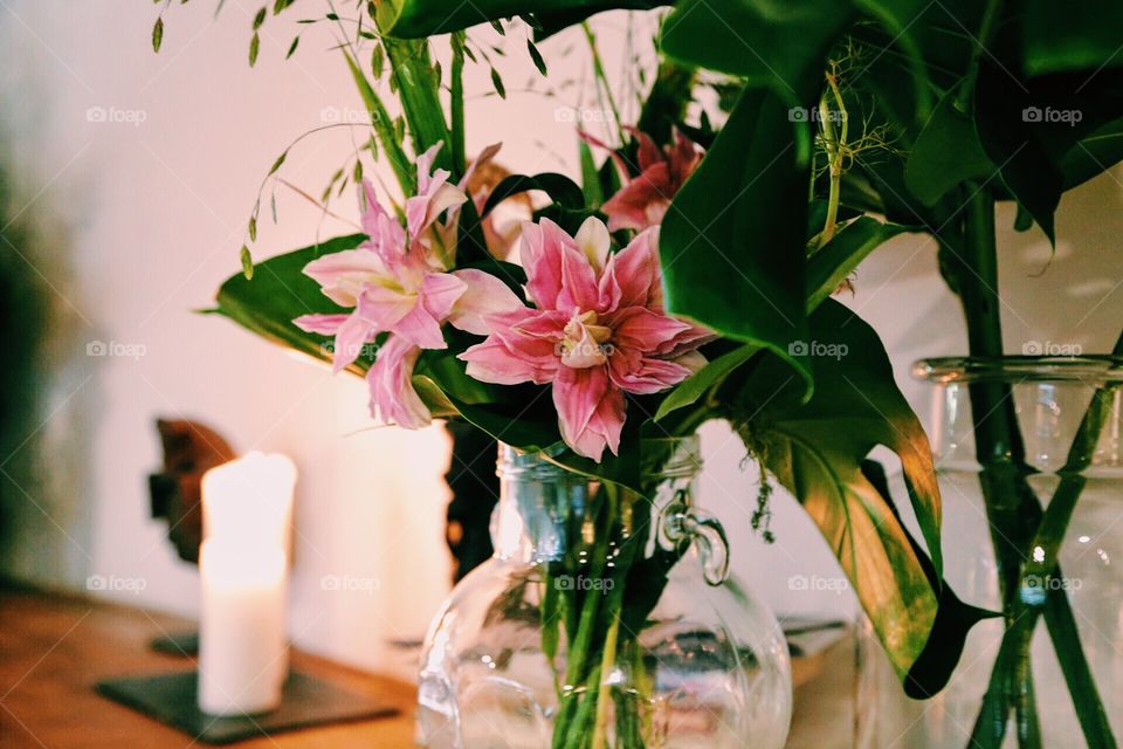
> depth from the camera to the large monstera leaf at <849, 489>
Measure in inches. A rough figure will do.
25 inches.
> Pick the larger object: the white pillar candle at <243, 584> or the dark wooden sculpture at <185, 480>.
The white pillar candle.
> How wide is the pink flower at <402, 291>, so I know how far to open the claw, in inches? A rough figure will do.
4 inches.
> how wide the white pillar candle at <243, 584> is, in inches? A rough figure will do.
2 inches.
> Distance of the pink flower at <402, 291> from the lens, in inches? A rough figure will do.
24 inches.
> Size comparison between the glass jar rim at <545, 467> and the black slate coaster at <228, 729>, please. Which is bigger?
The black slate coaster.
